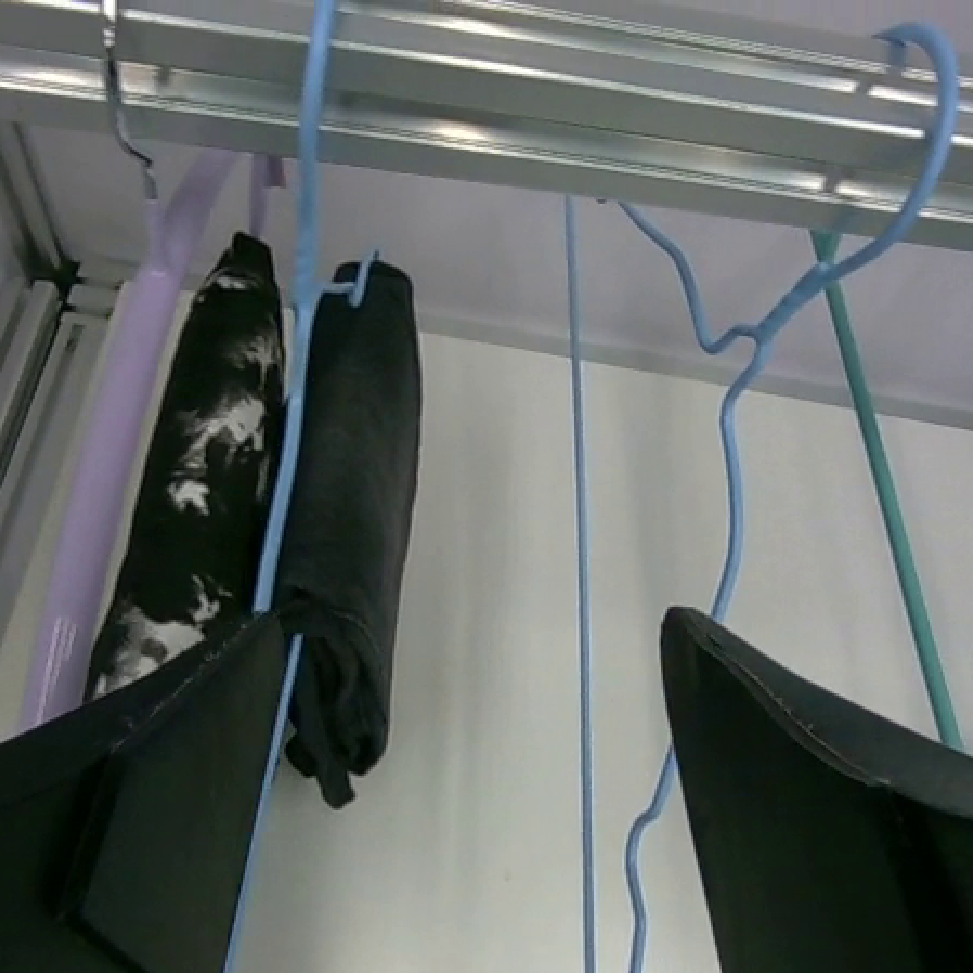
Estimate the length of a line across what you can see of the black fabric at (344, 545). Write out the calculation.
Physical size ≈ 27.7 cm
Opposite edges: (318, 781), (376, 264)
Apparent size = √((376 - 318)² + (781 - 264)²) = 520 px
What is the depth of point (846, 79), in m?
0.176
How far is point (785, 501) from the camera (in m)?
0.723
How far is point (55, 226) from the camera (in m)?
0.692
